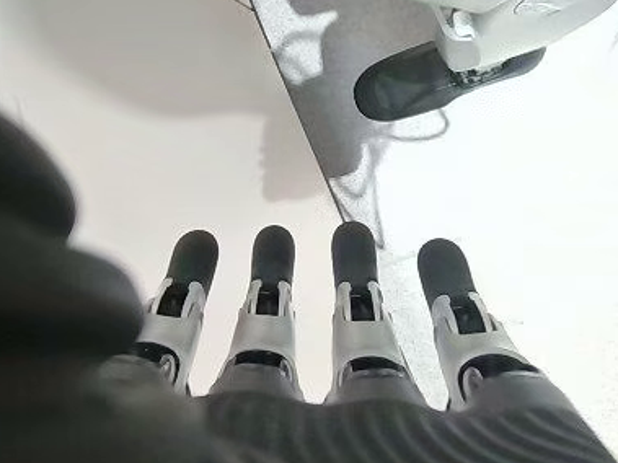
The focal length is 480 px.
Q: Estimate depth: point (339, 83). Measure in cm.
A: 54.1 centimeters
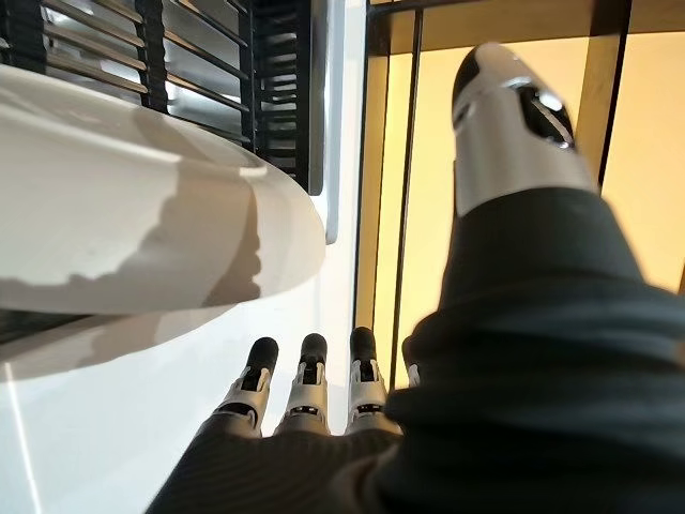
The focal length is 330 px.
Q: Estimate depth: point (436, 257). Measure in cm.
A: 46.8 centimeters
